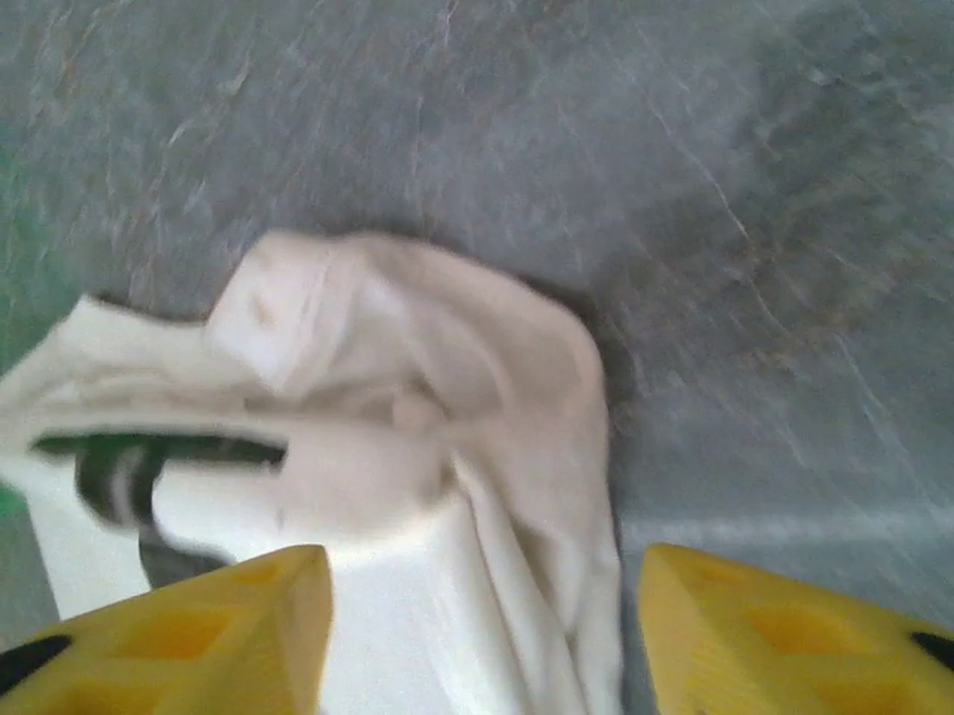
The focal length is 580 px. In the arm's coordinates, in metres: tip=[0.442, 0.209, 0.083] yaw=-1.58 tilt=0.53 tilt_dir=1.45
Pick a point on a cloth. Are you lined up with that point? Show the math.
Cloth: pixel (425, 391)
Spot straight below the gripper: (589, 441)
Offset right in the picture ≈ -0.043 m
Offset up in the picture ≈ 0.003 m
Picture right, in the arm's axes = (cos(yaw), sin(yaw)) = (cos(-1.58), sin(-1.58)) = (-0.009, -1.000)
Picture up, in the arm's axes = (-sin(yaw), cos(yaw)) = (1.000, -0.009)
Move = offset right * picture right + offset up * picture up = -0.043 * (-0.009, -1.000) + 0.003 * (1.000, -0.009) = (0.003, 0.043) m
Target = tip + move = (0.442, 0.209) + (0.003, 0.043) = (0.445, 0.252) m
Length of the move = sqrt(0.003^2 + 0.043^2) = 0.043 m
Lined up (within 0.02 m)? 0.043 >= 0.02, so no
